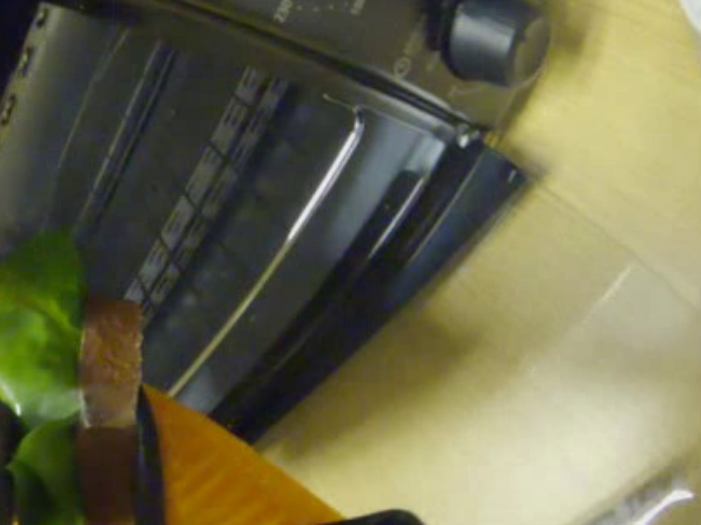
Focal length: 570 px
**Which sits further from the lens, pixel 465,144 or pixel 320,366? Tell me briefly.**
Probably pixel 320,366.

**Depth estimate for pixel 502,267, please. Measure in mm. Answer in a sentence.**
It's roughly 240 millimetres from the lens.

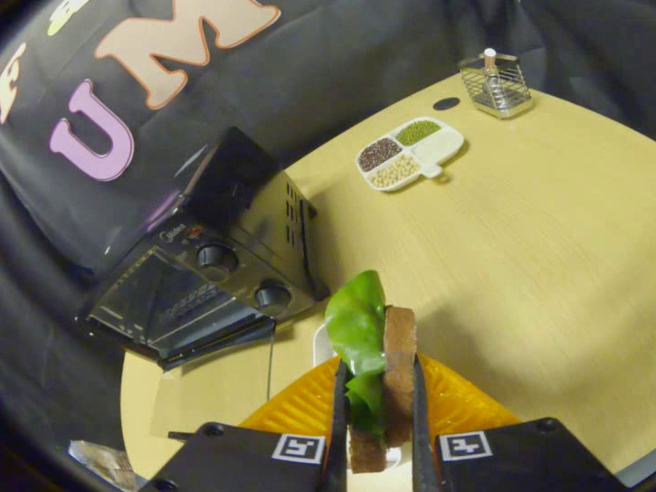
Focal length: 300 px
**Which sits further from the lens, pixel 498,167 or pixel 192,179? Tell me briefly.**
Probably pixel 498,167.

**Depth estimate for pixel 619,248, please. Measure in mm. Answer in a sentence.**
It's roughly 171 millimetres from the lens.

